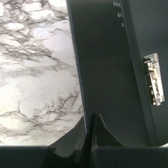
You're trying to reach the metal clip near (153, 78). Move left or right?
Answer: That's right.
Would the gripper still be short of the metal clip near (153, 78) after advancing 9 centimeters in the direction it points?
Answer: yes
